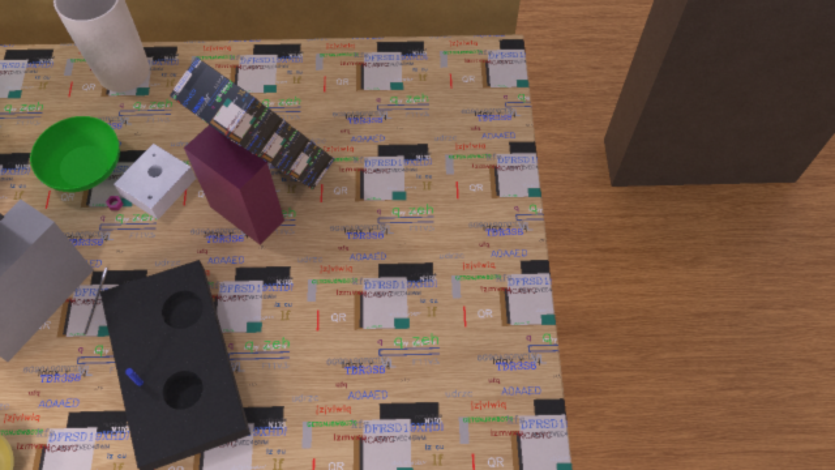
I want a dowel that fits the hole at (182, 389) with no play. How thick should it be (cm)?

~4.2cm

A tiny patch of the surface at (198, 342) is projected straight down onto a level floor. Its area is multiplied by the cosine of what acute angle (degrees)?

~0°

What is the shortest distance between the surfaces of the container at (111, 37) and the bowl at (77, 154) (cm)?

~6.3cm

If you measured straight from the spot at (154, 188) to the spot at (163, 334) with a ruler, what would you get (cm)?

~18.5cm

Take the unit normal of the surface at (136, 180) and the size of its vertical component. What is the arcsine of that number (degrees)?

~90°

